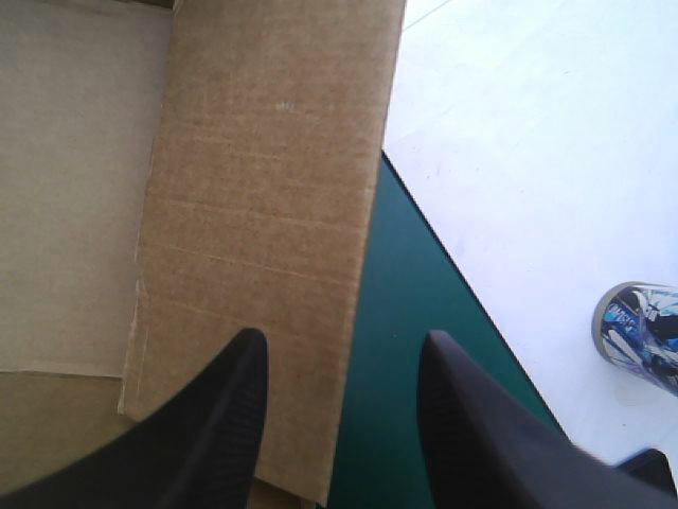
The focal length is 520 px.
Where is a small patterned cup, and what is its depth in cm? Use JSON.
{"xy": [641, 323], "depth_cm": 27.3}
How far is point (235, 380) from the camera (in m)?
0.093
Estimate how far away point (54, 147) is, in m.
0.242
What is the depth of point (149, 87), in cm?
24.6
